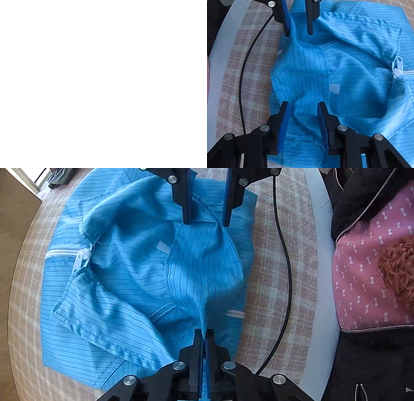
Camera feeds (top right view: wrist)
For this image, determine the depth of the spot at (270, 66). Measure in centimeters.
About 19.3 cm.
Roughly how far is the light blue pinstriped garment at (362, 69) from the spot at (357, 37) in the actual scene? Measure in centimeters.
It comes to 4.9 cm.
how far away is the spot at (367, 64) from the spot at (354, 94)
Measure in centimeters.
Just about 4.9 cm.
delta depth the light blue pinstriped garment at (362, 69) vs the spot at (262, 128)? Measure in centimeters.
That's about 7.6 cm.
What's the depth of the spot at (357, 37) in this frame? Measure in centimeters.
Close to 16.3 cm.
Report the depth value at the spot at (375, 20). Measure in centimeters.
Looks like 16.7 cm.
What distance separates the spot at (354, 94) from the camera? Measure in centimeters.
I'd say 15.6 cm.
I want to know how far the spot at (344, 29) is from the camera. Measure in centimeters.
Around 16.4 cm.
